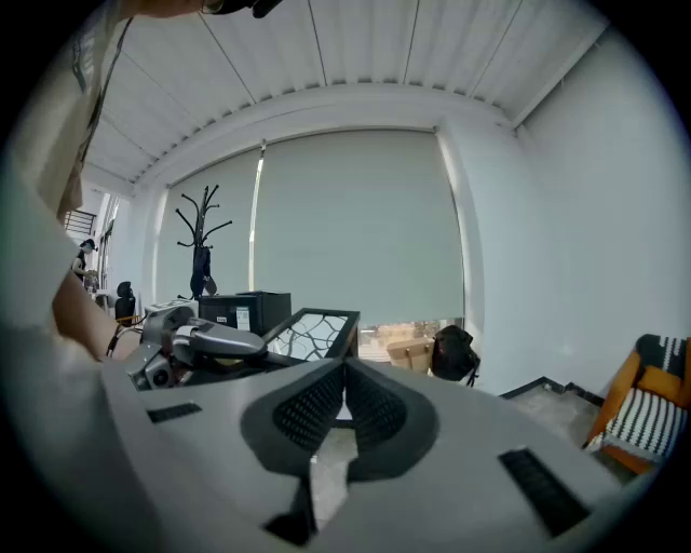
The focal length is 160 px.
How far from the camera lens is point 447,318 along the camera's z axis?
1.10m

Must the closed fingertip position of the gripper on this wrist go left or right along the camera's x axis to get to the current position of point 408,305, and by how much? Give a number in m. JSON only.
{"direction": "right", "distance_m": 0.446}

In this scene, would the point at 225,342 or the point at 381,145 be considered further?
the point at 381,145

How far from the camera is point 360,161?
121.3cm

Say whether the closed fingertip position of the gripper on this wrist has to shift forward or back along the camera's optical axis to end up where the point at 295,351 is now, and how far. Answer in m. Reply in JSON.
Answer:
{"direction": "forward", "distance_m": 0.075}

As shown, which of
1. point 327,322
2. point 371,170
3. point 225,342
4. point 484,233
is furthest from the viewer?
point 371,170

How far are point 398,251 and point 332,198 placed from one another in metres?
0.66

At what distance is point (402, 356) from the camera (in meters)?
0.97

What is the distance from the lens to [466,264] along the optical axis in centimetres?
109.3

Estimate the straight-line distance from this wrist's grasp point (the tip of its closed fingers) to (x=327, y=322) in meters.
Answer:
0.14

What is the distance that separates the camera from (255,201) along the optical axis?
4.167ft

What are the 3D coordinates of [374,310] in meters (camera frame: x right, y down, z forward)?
(0.188, 0.248, 1.137)

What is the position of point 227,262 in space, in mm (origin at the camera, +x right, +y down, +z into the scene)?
(-1076, -114, 1265)

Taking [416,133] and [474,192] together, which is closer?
[474,192]

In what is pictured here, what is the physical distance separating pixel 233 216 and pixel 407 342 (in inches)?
70.88

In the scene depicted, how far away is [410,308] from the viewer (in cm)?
112.1

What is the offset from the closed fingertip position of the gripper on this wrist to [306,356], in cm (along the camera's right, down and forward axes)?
(-4.1, 4.1, 6.7)

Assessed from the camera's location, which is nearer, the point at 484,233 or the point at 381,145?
the point at 484,233

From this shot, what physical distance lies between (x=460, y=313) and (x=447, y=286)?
9.61 inches

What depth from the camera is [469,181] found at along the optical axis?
3.099 feet

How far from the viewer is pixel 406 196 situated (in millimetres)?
1170

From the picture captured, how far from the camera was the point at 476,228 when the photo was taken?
95.4 centimetres

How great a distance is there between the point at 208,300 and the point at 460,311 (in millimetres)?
1602

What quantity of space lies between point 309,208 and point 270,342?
47.98 inches

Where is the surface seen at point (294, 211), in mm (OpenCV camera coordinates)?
(-431, -521, 1230)

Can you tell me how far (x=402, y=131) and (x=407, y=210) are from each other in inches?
34.56

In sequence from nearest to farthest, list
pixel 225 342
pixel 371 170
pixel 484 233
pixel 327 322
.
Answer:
pixel 225 342, pixel 327 322, pixel 484 233, pixel 371 170
